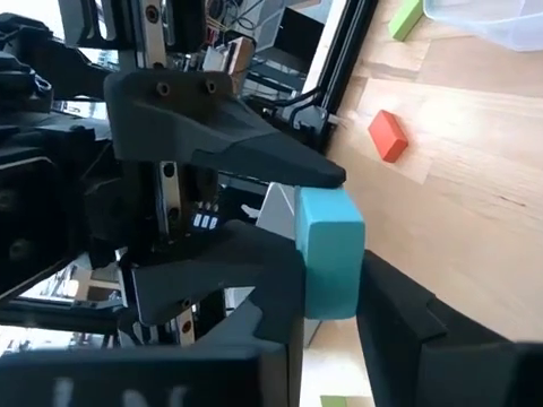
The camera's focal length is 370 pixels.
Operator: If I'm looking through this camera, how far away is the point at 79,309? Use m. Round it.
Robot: 0.58 metres
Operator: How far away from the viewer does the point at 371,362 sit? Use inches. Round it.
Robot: 3 inches
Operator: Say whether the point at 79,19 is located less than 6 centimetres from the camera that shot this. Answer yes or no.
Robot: no
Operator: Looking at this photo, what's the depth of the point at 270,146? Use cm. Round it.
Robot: 13 centimetres
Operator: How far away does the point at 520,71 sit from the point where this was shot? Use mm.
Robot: 263 millimetres
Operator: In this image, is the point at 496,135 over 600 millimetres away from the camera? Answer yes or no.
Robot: no
